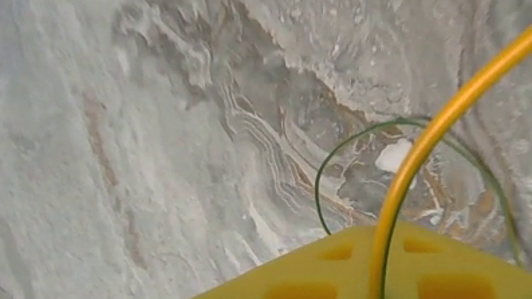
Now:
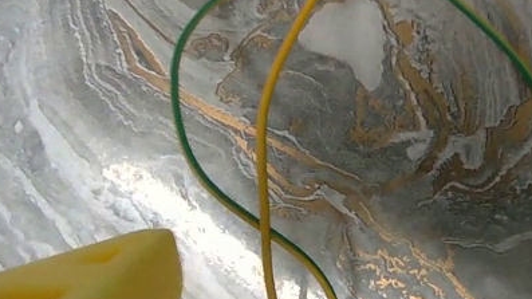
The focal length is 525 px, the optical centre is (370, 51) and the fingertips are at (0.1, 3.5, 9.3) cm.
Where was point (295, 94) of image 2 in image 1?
[375, 192]
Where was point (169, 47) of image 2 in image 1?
[315, 171]
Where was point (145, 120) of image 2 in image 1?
[303, 210]
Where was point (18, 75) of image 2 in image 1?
[244, 190]
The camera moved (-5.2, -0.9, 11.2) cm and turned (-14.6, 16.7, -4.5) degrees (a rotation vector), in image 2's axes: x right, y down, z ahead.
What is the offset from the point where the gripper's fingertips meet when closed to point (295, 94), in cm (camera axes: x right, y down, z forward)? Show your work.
Same point in image 1: (375, 192)
Lens distortion: small
Without the rotation = (375, 192) rotated by (14.6, -16.7, 4.5) degrees = (214, 51)
Disparity in x = 214 - 295 = -81 px
Pixels from centre = 214 - 370 = -156 px
Depth = (focal length × move right - pixels from centre × move ahead) / disparity = (525 × (-5.2) - (-156) × 11.2) / (-81) = (-2730 - (-1747.2)) / (-81) = -982.8 / (-81) = 12.1 cm
Right of the camera = (x - centre x) × depth / focal length = (295 - 370) × 12.1 / 525 = -1.7 cm
Down from the camera = (y - centre y) × depth / focal length = (94 - 51) × 12.1 / 525 = 1.0 cm
Offset = (right, down, depth) - fingertips = (-1.7, 1.0, 12.1) - (0.1, 3.5, 9.3) = (-1.8, -2.5, 2.8) cm
Between the fingers? no
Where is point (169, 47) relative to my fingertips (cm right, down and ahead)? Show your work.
Same point in image 1: (315, 171)
Lens distortion: small, but the point shifts too little to triangulate reliably
Depth ≈ 12.5 cm
Right of the camera = (x - centre x) × depth / focal length = (169 - 370) × 12.5 / 525 = -4.8 cm
Down from the camera = (y - centre y) × depth / focal length = (47 - 51) × 12.5 / 525 = -0.1 cm
Offset = (right, down, depth) - fingertips = (-4.8, -0.1, 12.5) - (0.1, 3.5, 9.3) = (-4.9, -3.6, 3.2) cm
Between the fingers? no
